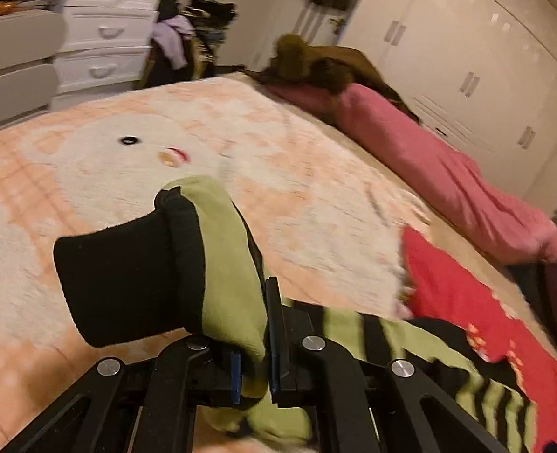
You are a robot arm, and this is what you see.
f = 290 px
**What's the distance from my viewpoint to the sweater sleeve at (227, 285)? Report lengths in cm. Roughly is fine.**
~8 cm

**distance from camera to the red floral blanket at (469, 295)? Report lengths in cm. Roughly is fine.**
~46 cm

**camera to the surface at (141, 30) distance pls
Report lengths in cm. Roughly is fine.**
~99 cm

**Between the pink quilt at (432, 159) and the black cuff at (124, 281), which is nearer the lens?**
the black cuff

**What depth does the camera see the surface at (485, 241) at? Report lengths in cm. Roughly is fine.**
~71 cm

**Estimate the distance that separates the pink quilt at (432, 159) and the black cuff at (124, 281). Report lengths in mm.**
~879 mm

